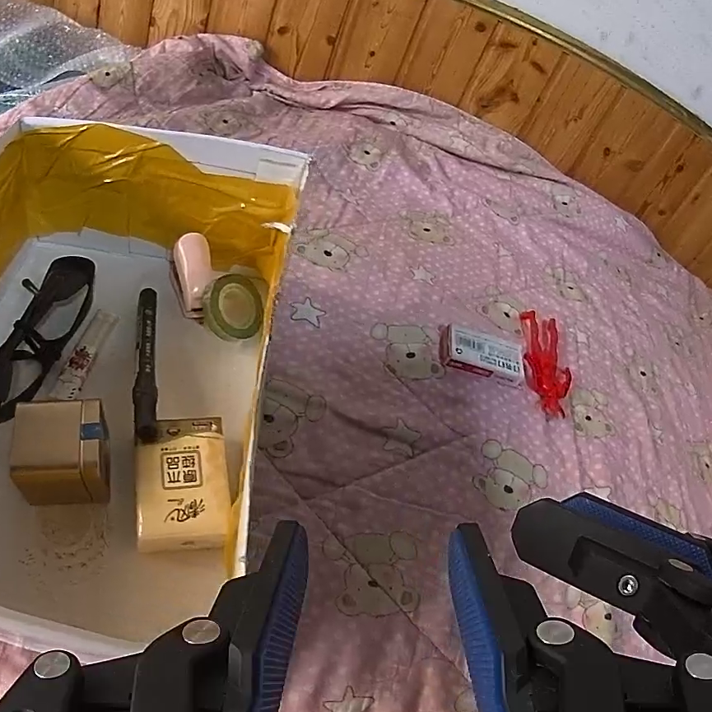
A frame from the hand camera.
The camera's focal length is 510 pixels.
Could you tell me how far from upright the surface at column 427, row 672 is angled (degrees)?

90

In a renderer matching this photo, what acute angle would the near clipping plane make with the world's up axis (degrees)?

48

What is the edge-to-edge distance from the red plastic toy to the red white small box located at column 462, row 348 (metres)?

0.011

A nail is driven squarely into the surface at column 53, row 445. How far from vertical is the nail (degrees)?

2

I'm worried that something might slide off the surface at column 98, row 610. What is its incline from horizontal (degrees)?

0

